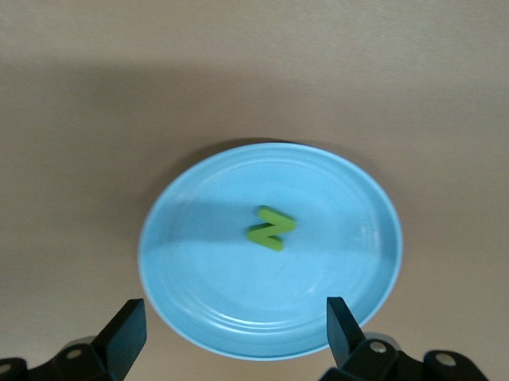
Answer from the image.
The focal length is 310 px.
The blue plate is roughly 0.194 m across.
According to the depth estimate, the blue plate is 0.258 m from the camera.
